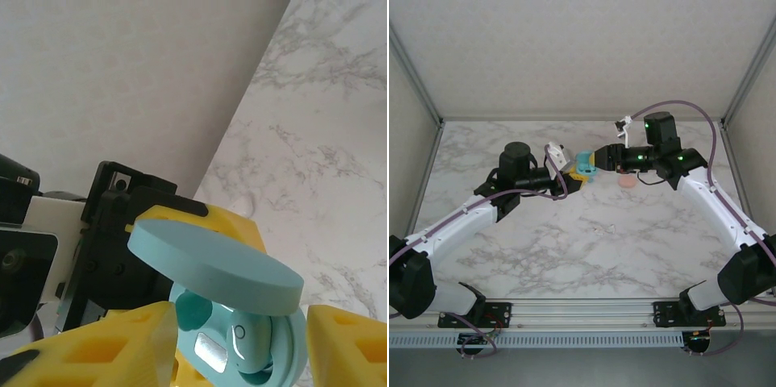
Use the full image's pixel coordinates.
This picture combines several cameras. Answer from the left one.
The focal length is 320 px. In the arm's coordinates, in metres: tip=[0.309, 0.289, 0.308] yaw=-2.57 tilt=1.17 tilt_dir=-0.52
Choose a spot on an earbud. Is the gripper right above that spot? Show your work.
Earbud: pixel (248, 346)
Spot straight below the gripper: (259, 314)
Error right in the picture ≈ -0.005 m
Error up in the picture ≈ -0.008 m
Picture right, in the arm's axes = (cos(yaw), sin(yaw)) = (cos(-2.57), sin(-2.57)) = (-0.841, -0.541)
Picture up, in the arm's axes = (-sin(yaw), cos(yaw)) = (0.541, -0.841)
Move = error right × picture right + error up × picture up = -0.005 × (-0.841, -0.541) + (-0.008) × (0.541, -0.841) = (0.000, 0.009) m
Goal = tip + move = (0.309, 0.289) + (0.000, 0.009) = (0.309, 0.298) m
Distance to move = √(0.000² + 0.009²) = 0.009 m
Lined up (within 0.02 m)? 0.009 < 0.02, so yes
